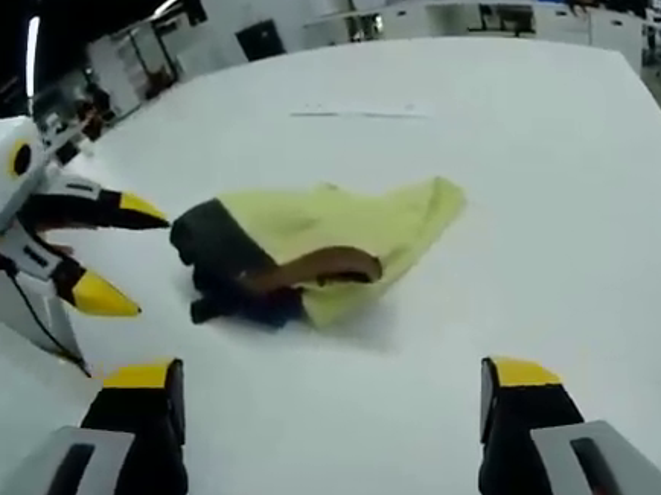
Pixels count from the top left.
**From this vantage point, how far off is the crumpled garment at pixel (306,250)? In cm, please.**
The depth is 25.1 centimetres.

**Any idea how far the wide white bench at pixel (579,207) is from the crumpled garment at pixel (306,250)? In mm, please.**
roughly 274 millimetres

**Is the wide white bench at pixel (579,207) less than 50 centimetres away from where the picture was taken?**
Yep.

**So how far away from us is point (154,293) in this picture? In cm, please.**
35.5 centimetres.

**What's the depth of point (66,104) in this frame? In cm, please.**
The depth is 373.7 centimetres.

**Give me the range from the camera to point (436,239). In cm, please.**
Depth: 29.2 centimetres.

